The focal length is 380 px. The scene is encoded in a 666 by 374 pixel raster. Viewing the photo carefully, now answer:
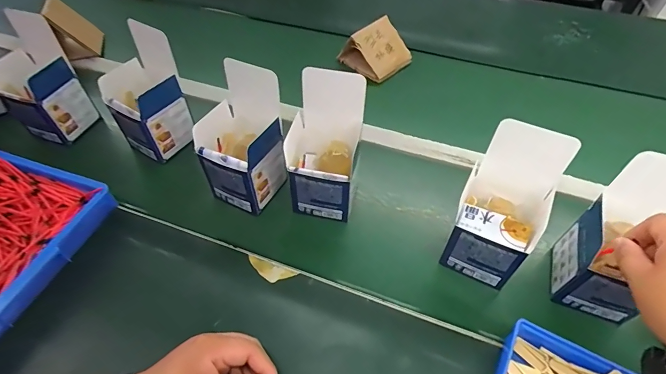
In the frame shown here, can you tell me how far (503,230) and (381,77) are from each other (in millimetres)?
422

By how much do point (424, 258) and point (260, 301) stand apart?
0.729ft

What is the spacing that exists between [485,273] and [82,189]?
53.0 centimetres

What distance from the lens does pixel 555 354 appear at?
1.291 feet

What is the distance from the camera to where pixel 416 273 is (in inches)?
20.09

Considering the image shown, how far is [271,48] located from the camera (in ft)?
3.44

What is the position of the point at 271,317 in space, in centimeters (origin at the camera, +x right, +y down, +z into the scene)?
(-7.5, 16.0, 46.2)

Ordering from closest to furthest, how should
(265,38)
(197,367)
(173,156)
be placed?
1. (197,367)
2. (173,156)
3. (265,38)

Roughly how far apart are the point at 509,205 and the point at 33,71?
0.66 metres

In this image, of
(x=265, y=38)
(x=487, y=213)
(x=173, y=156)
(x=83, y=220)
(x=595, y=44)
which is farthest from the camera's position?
(x=265, y=38)

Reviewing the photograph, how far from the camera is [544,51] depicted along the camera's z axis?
85.6 cm

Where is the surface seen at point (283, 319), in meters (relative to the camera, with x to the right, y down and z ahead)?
(-0.060, 0.161, 0.460)

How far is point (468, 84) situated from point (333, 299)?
526 mm

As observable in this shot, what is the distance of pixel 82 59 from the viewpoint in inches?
31.31

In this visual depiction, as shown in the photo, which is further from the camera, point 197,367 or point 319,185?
point 319,185

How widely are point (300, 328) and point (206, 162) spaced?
24.3 cm

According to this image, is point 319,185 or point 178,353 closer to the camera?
point 178,353

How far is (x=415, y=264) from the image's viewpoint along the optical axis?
20.12 inches

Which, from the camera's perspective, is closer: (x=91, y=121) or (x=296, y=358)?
(x=296, y=358)

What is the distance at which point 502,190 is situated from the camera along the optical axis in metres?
0.46

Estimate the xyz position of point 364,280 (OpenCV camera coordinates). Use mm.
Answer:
(45, 132, 530)

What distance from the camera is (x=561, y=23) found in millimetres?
831

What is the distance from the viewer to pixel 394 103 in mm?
770
